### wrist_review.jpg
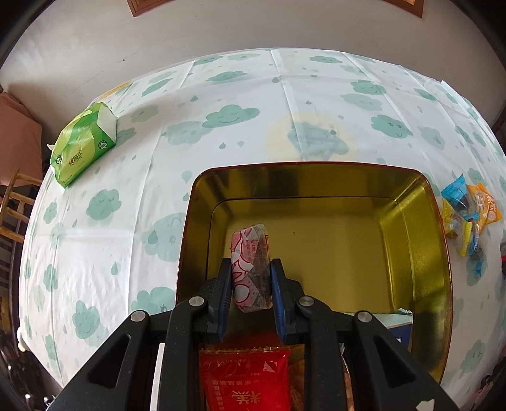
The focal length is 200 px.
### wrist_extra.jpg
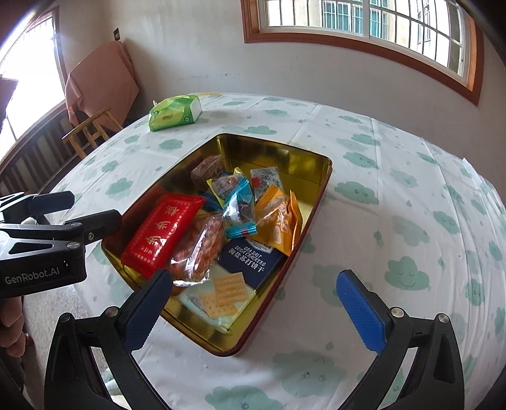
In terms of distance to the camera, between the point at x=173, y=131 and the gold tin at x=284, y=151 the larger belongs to the point at x=173, y=131.
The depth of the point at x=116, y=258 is 0.17 meters.
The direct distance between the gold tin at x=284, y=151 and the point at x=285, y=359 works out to 0.24 meters.
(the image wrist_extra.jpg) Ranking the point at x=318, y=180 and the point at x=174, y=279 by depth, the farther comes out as the point at x=318, y=180.
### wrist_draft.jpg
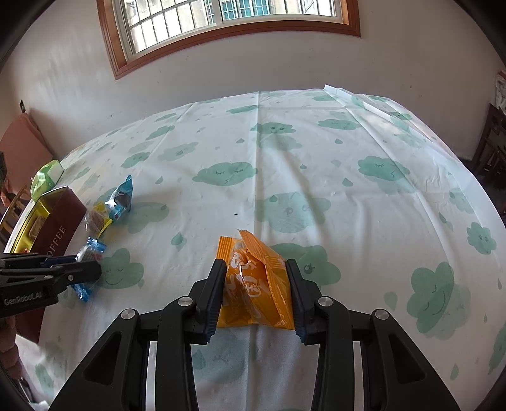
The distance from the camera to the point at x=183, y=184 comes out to 0.21 meters.
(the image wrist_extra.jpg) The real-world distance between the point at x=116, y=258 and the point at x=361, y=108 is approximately 1.27 meters.
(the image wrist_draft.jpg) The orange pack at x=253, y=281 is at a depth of 0.09 meters.
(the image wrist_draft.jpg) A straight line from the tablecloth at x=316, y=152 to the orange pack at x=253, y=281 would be 0.18 meters long.
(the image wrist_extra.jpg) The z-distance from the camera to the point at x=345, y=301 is 0.09 meters.
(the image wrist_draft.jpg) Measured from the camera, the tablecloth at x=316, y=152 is 0.22 meters away.
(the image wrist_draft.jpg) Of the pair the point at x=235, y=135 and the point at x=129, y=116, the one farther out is the point at x=129, y=116.
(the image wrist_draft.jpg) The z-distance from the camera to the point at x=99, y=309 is 0.12 meters.
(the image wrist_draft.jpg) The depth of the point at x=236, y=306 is 0.10 meters.
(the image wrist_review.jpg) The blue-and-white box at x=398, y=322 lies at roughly 0.10 meters from the camera.
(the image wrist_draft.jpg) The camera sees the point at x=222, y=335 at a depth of 0.11 meters.
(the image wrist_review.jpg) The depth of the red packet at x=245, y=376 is 0.09 meters.
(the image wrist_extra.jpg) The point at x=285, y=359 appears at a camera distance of 0.13 meters.
